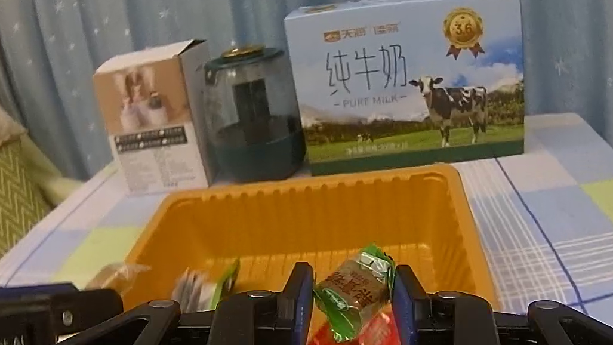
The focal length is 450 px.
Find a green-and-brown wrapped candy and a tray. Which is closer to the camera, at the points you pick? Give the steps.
Green-and-brown wrapped candy: pixel (356, 287), depth ≈ 13.7 cm
Tray: pixel (306, 215), depth ≈ 40.0 cm
Compare the depths: 13.7 < 40.0
Answer: green-and-brown wrapped candy
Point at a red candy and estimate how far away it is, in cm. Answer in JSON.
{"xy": [376, 344], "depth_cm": 27.6}
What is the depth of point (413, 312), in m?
0.100
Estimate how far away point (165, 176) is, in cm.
57.7
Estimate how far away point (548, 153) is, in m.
0.540
